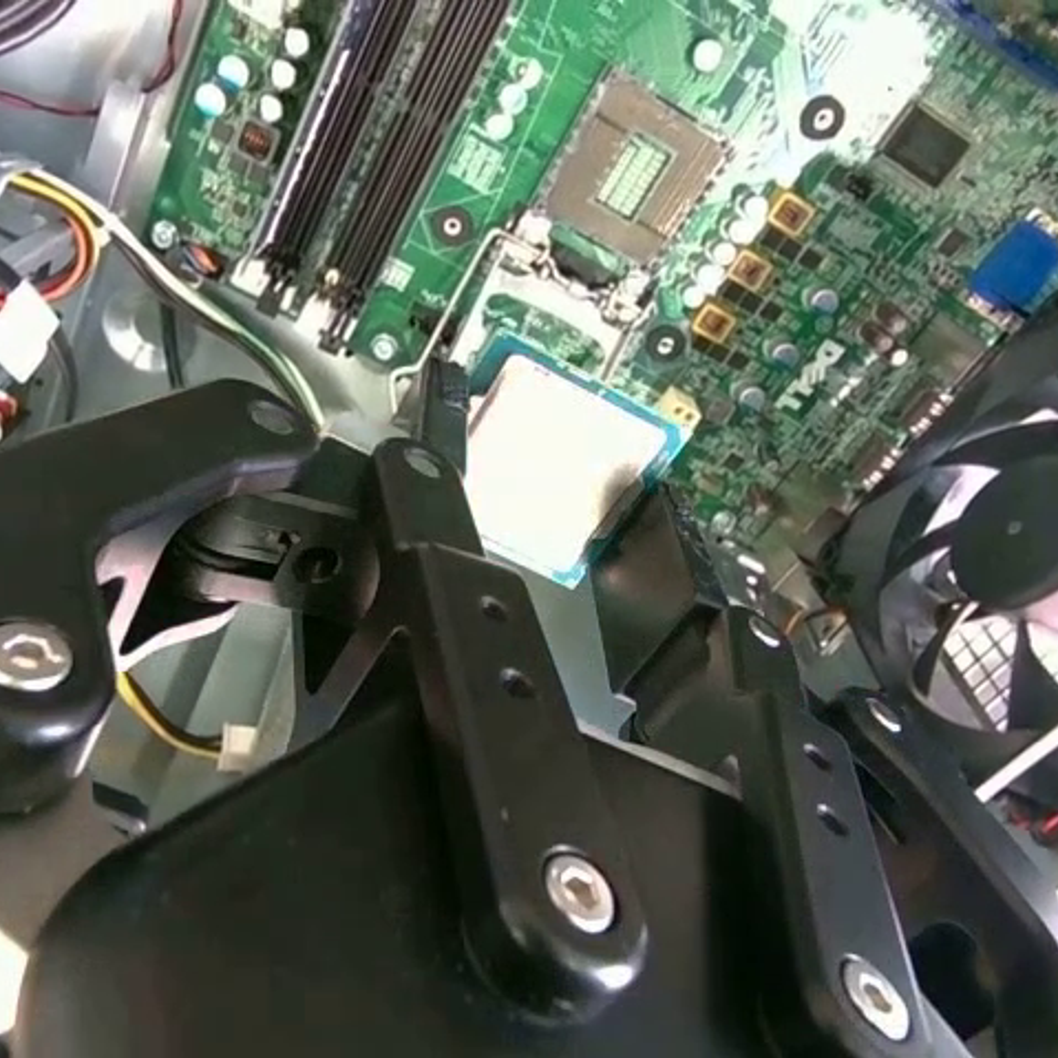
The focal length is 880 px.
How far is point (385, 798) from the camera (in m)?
0.071
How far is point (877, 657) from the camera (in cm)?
21.7
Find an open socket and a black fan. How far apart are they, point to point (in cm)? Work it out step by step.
Open socket: pixel (652, 151), depth ~ 24.1 cm
Black fan: pixel (1032, 553), depth ~ 18.6 cm
Gap across the image ~ 13.1 cm
Depth gap = 24.1 - 18.6 = 5.5 cm
Distance = sqrt(gap across the image**2 + depth gap**2) = sqrt(13.1**2 + 5.5**2) = 14.2 cm
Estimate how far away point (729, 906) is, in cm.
7.7
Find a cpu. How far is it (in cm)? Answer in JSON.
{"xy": [564, 460], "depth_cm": 14.9}
